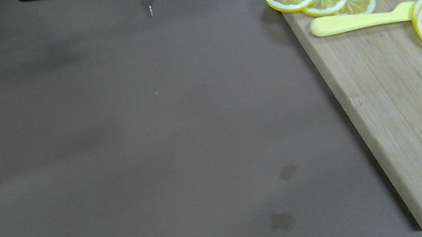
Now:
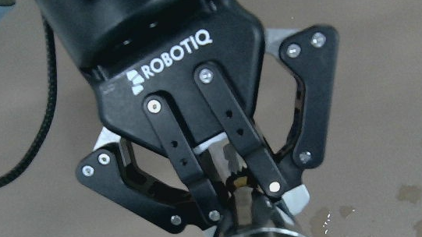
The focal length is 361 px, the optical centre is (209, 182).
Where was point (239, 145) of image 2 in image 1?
moved
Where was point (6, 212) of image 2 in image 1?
out of view
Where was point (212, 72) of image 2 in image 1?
moved
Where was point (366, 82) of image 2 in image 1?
[226, 135]
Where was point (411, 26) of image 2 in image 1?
[252, 89]
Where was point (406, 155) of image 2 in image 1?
[271, 189]
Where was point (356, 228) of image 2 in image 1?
out of view
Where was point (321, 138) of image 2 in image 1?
moved
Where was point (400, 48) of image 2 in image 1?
[248, 106]
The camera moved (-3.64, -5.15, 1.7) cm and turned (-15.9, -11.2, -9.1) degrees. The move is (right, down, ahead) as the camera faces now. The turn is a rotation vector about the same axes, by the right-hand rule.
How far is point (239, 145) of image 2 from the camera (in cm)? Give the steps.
Same point in image 1: it moved, so can't triangulate
Estimated depth: about 15.3 cm
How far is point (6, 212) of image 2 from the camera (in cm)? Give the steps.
Same point in image 1: out of view, so can't triangulate
Estimated depth: about 37.7 cm
